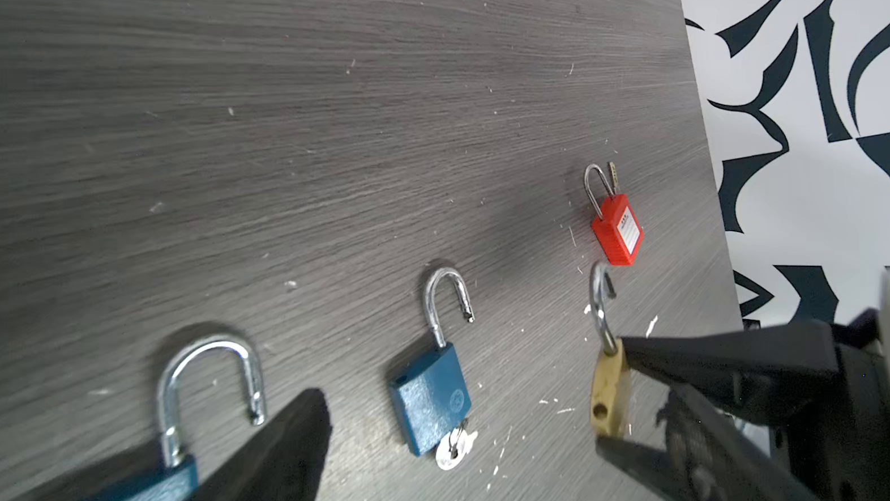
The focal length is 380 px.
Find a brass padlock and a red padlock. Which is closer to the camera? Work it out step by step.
Brass padlock: pixel (610, 399), depth ≈ 15.0 cm
Red padlock: pixel (617, 227), depth ≈ 31.7 cm
Comparison: 15.0 < 31.7
Answer: brass padlock
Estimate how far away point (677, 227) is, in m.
0.46
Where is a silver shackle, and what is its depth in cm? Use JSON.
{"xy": [232, 343], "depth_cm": 14.5}
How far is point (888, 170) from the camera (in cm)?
49.0
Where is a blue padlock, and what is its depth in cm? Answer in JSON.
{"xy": [432, 402], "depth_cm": 18.8}
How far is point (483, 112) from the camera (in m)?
0.26
